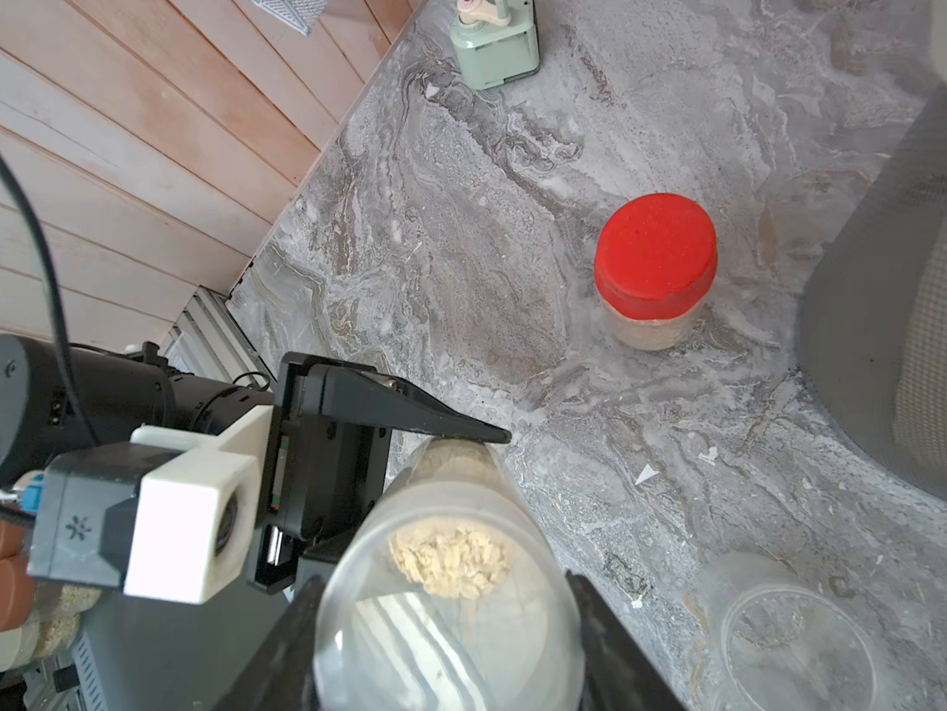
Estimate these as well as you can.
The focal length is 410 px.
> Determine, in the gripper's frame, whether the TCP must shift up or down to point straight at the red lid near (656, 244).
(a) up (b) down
(a) up
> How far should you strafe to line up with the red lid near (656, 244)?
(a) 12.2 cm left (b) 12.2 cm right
(b) 12.2 cm right
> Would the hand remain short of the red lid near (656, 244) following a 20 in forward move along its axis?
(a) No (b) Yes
(a) No
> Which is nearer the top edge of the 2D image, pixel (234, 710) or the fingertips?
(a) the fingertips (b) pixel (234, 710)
(a) the fingertips
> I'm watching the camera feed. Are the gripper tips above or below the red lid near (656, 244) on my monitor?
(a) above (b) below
(b) below
